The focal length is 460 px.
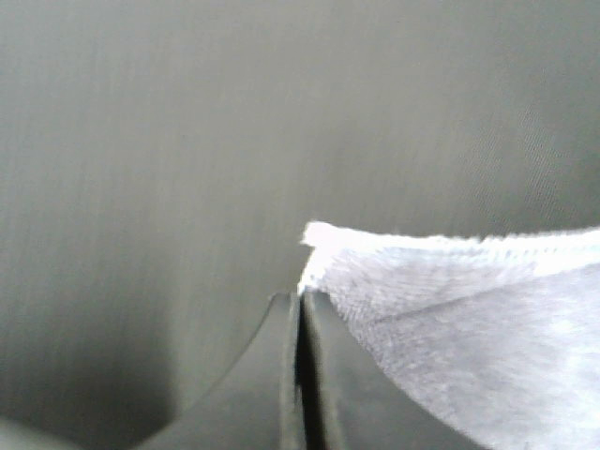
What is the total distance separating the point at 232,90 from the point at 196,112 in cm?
3.7

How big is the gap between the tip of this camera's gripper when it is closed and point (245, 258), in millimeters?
204

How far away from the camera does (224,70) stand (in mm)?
419

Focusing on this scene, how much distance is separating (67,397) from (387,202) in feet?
0.79

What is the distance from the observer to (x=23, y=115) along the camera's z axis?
0.42 m

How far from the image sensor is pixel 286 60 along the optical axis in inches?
16.43

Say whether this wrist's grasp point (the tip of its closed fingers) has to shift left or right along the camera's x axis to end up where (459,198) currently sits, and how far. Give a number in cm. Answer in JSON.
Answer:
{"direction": "right", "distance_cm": 11.2}

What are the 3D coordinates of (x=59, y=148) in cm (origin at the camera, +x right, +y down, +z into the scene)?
(-20.2, -4.7, 39.4)

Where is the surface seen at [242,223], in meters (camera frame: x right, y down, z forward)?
(-0.041, 0.014, 0.336)

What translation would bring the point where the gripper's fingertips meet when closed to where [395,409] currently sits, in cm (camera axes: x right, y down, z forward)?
(1.4, -0.1, -5.2)

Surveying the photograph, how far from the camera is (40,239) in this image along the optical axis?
1.150 ft

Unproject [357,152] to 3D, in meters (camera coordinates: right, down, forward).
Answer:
(0.046, -0.040, 0.356)

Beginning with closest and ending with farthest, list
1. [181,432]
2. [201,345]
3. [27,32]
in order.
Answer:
[181,432], [201,345], [27,32]

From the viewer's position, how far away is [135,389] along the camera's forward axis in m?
0.28

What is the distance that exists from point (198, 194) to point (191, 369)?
0.427 ft

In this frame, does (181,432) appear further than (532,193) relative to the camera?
No

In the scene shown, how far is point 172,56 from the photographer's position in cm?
43.3

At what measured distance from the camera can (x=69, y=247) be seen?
344 millimetres

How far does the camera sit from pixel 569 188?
0.31 m

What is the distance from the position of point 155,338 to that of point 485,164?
256mm

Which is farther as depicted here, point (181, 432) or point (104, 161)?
point (104, 161)

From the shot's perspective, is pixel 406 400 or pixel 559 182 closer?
pixel 406 400

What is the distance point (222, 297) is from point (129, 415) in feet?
0.28

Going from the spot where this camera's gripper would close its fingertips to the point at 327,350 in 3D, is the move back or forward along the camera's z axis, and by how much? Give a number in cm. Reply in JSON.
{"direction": "back", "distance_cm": 3.3}

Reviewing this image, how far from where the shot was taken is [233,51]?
1.407 ft

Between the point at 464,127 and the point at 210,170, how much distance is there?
0.652 feet

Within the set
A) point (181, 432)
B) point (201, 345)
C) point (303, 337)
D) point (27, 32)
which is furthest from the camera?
point (27, 32)
